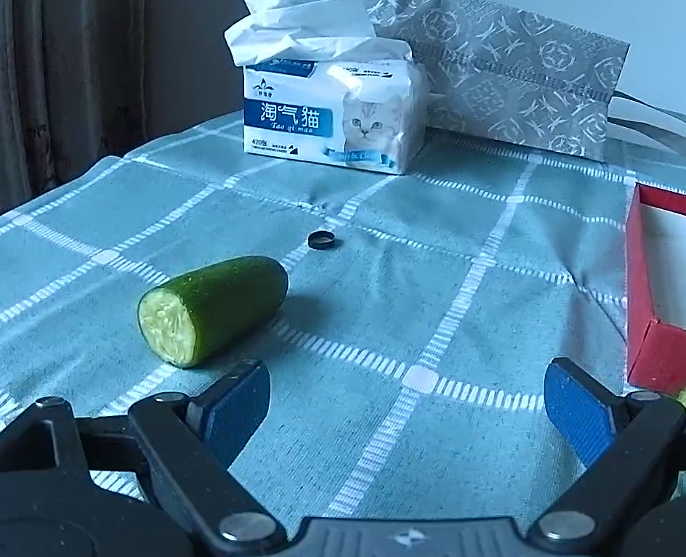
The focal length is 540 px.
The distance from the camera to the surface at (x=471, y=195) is 15 in.
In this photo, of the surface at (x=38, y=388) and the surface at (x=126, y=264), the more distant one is the surface at (x=126, y=264).
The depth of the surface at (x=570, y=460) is 7 in.
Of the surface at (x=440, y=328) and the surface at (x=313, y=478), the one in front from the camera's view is the surface at (x=313, y=478).
